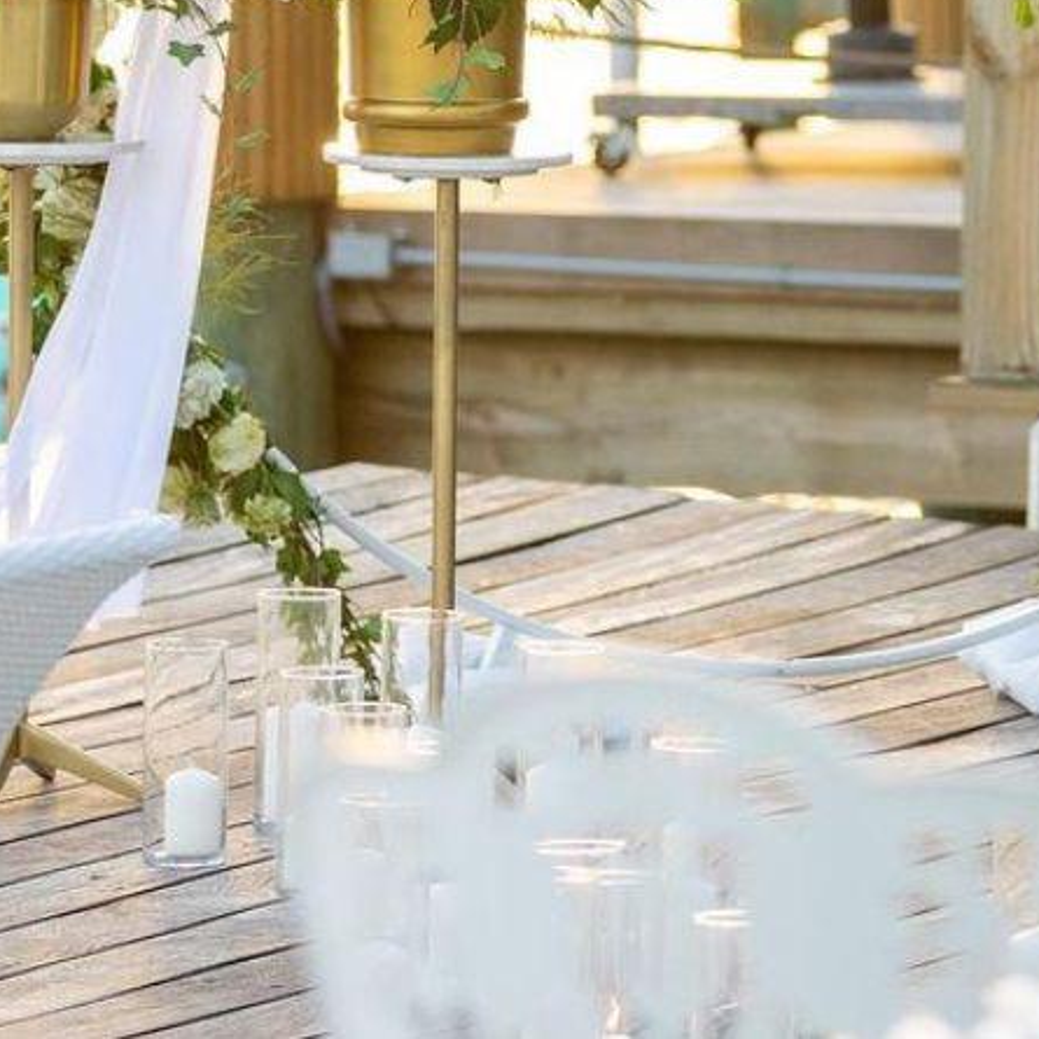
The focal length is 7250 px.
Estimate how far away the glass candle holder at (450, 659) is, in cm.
726.8
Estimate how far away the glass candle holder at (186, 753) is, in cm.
728.6
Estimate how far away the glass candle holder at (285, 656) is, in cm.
730.1
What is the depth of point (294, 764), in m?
6.921
